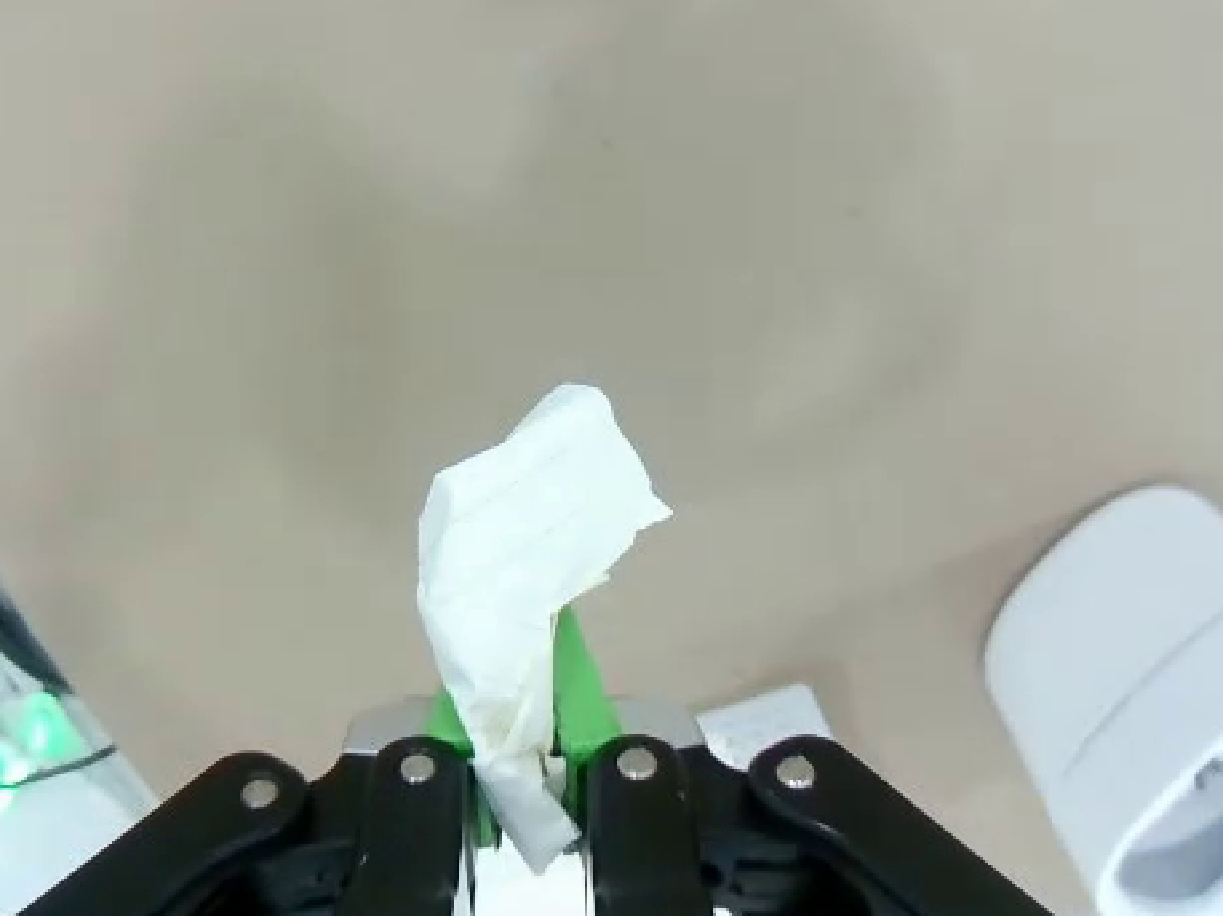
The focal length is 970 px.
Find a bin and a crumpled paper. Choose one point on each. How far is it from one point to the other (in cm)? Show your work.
Bin: pixel (1186, 706), depth: about 25.5 cm
Crumpled paper: pixel (532, 556), depth: about 11.7 cm
Offset in the image plane: about 22.8 cm
Depth offset = 25.5 - 11.7 = 13.8 cm
Straight-line distance = sqrt(offset in the image plane^2 + depth offset^2) = sqrt(22.8^2 + 13.8^2) = 26.7 cm
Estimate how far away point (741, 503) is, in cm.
35.8
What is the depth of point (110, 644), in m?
0.396
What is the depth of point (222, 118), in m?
0.312
